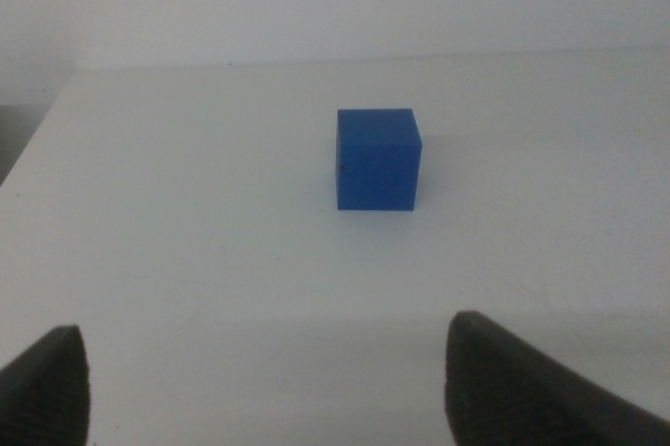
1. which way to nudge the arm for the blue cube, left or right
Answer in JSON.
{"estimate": "right"}
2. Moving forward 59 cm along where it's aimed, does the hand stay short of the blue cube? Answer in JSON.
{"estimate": false}
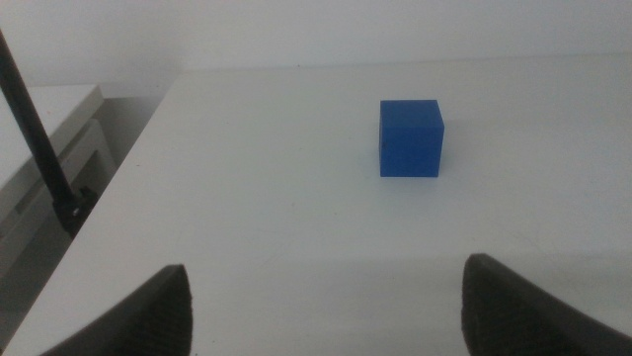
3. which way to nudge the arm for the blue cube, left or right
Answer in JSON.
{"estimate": "right"}
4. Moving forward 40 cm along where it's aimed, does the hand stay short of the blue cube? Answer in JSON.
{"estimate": false}
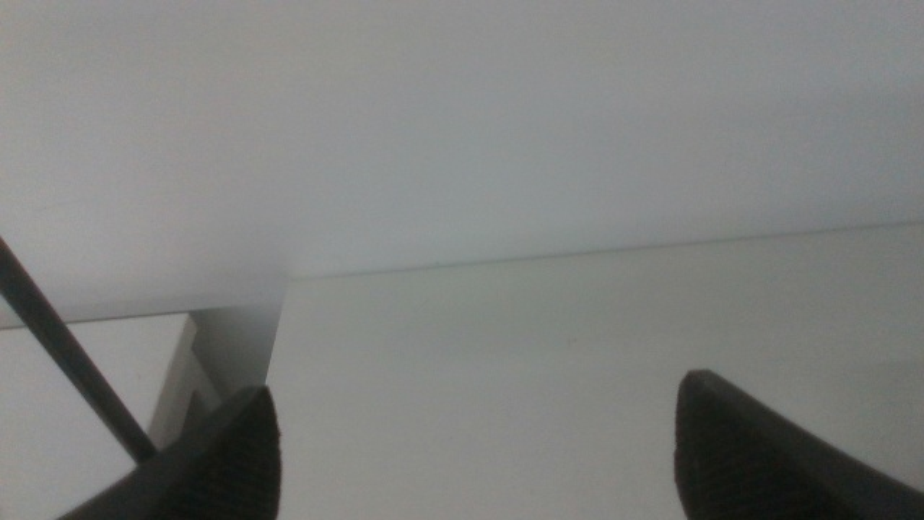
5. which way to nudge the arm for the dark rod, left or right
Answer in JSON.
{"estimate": "left"}
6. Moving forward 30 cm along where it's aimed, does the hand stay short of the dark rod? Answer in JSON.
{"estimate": false}
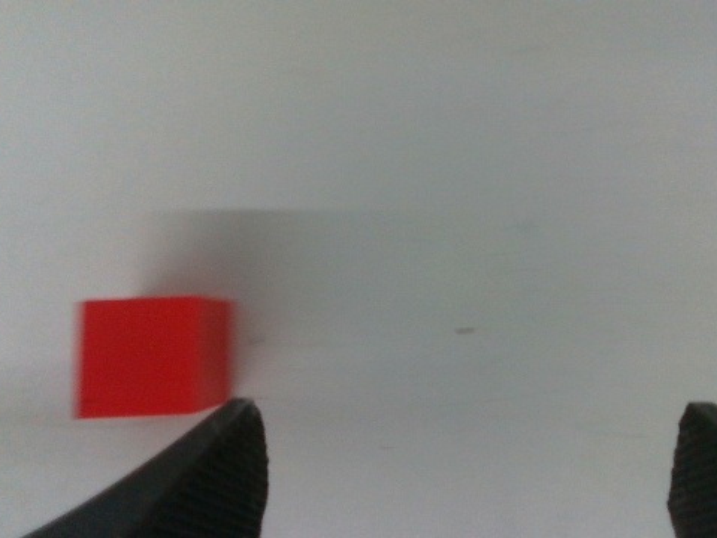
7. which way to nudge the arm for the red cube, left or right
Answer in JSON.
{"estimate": "left"}
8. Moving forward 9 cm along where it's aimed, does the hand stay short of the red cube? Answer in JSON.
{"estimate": true}
